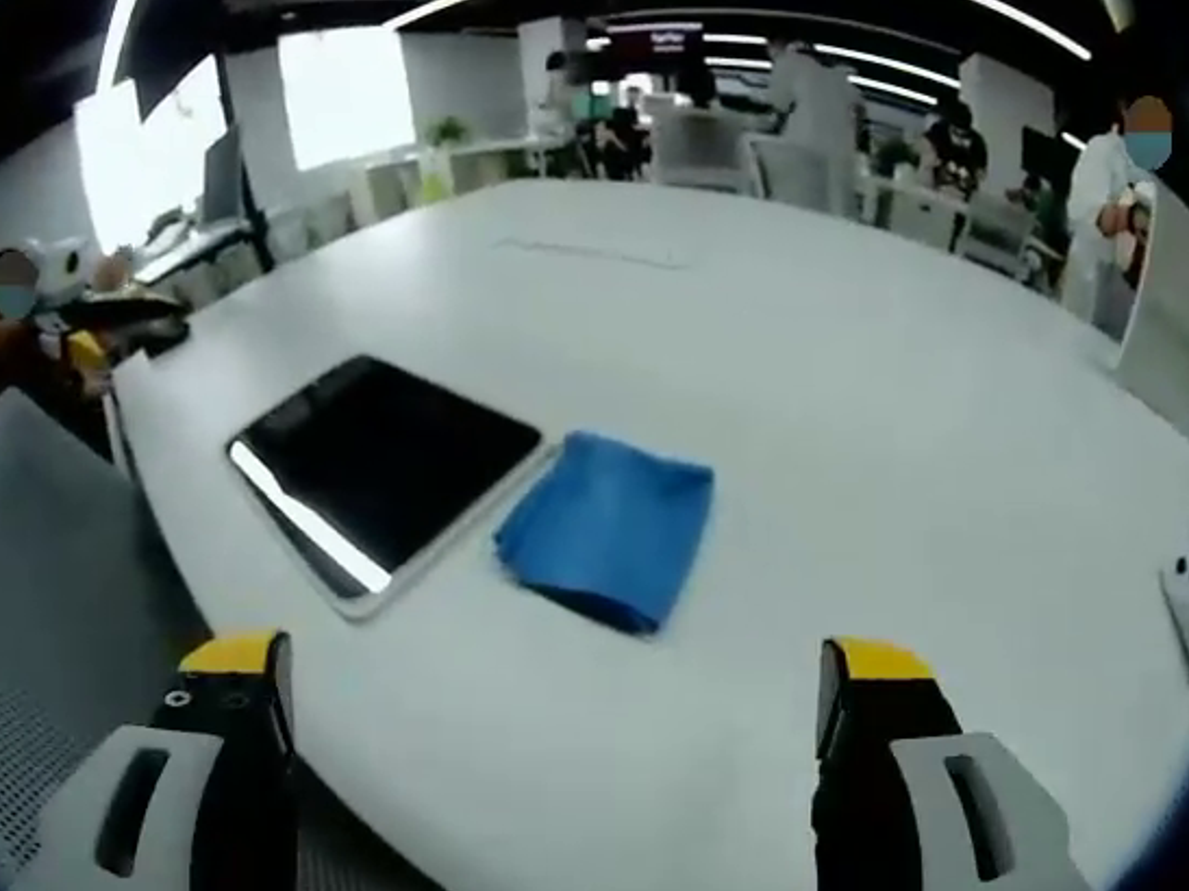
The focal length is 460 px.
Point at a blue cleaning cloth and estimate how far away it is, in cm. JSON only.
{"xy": [605, 533], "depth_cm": 20.7}
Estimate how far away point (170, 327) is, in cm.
55.8
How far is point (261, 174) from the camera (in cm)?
342.4
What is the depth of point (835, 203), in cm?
130.7
